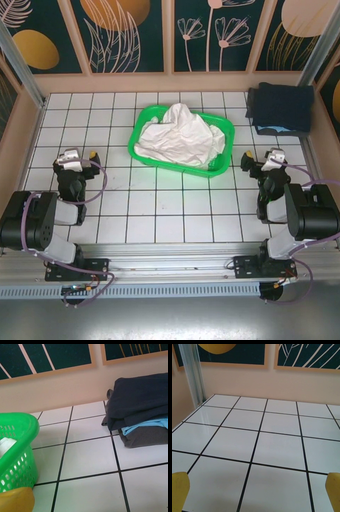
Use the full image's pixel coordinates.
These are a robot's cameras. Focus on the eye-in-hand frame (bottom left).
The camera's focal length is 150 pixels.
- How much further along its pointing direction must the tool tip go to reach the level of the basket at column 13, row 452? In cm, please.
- 6.7 centimeters.
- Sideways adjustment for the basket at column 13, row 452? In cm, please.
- Left: 9.7 centimeters.
